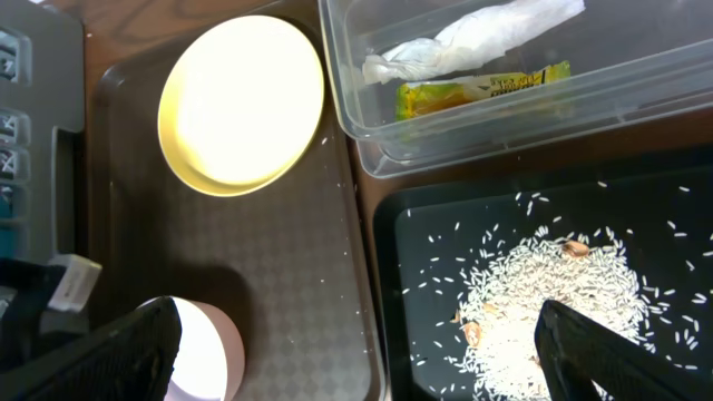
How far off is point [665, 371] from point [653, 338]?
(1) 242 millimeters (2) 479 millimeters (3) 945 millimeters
1

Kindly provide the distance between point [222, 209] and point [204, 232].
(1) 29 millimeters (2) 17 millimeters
1

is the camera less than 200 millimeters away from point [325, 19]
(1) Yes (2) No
2

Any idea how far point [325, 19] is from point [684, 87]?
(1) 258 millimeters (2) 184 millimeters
1

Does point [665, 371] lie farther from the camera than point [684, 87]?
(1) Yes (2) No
2

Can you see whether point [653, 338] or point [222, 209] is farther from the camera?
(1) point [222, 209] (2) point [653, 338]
1

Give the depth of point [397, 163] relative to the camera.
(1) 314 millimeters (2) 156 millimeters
1

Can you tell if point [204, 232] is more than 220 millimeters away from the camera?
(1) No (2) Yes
2

